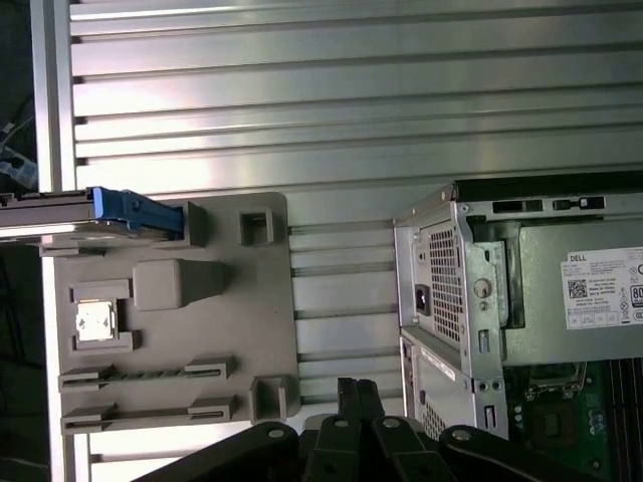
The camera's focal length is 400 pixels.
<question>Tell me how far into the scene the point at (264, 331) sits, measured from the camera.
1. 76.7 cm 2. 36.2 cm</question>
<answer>2. 36.2 cm</answer>
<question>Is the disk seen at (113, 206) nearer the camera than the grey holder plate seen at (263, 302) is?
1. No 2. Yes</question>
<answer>2. Yes</answer>
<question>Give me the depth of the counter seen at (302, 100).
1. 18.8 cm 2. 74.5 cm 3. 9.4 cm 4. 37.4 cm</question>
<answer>4. 37.4 cm</answer>
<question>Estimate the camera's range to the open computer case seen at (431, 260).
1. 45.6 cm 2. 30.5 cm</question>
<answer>2. 30.5 cm</answer>
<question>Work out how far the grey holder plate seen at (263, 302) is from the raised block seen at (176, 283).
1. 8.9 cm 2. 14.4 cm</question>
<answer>2. 14.4 cm</answer>
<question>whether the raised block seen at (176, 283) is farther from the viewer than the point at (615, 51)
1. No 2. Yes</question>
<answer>1. No</answer>
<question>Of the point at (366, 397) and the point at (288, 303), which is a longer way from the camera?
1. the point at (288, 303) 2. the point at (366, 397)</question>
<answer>1. the point at (288, 303)</answer>
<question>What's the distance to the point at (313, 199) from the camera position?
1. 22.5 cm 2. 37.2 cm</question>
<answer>2. 37.2 cm</answer>
